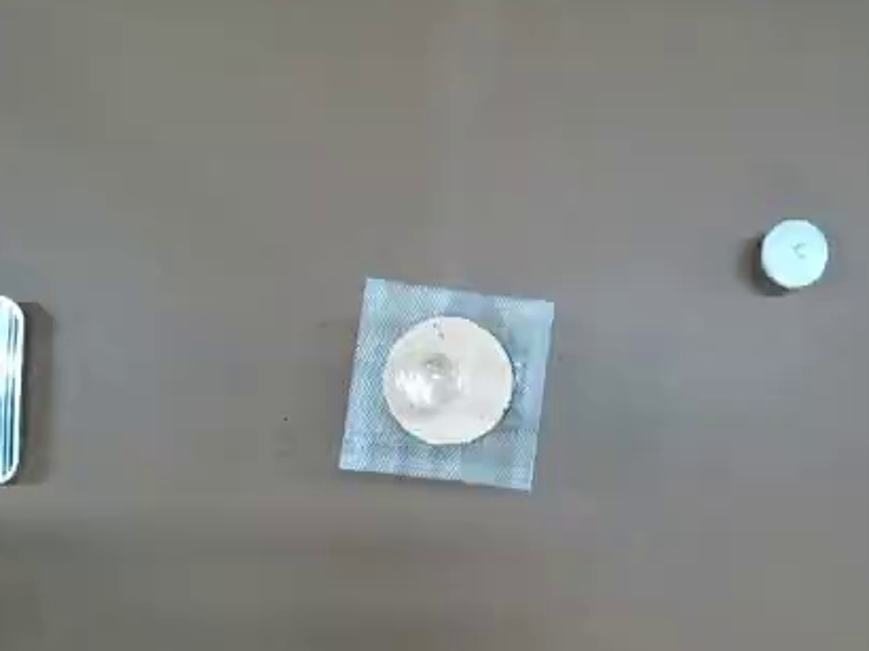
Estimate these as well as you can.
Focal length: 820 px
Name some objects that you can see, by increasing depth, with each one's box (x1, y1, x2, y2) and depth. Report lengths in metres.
1. clear glass object: [393, 353, 463, 412], 0.527 m
2. white bottle cap: [383, 317, 514, 446], 0.529 m
3. white bottle cap: [761, 220, 829, 290], 0.633 m

